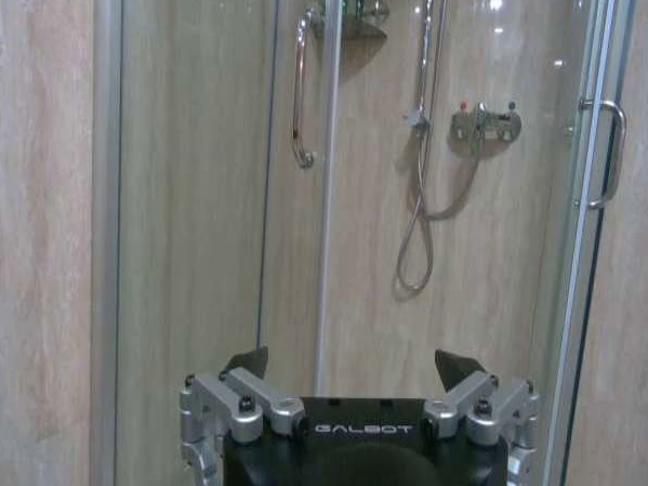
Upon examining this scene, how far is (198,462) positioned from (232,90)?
890 millimetres

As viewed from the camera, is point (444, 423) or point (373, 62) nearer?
point (444, 423)

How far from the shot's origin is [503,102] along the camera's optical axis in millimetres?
1095

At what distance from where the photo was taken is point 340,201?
4.167 feet

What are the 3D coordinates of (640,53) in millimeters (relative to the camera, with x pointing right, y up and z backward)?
(859, 385, -921)

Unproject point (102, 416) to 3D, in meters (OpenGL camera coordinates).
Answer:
(-0.447, -0.262, -0.720)

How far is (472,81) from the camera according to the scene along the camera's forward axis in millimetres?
1137

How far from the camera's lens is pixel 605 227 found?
3.089ft

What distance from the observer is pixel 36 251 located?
0.620m

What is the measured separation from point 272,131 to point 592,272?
34.12 inches

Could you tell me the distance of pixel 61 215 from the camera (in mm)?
645

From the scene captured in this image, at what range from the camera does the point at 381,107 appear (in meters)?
1.279

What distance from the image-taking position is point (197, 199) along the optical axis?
874mm

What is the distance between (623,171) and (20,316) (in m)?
1.391

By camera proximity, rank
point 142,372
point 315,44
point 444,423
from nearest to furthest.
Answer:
point 444,423
point 315,44
point 142,372

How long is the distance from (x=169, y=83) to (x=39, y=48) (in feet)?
0.733

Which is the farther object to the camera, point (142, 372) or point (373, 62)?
point (373, 62)

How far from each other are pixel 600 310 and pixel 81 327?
1.282 meters

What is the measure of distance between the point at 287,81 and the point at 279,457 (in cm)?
100.3

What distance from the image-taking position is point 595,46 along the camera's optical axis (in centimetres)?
65.4

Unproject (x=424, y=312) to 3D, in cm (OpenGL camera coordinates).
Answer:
(34.6, -17.7, -119.4)

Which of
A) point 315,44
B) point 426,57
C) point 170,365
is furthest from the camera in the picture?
point 426,57

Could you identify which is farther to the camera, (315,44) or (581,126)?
(581,126)
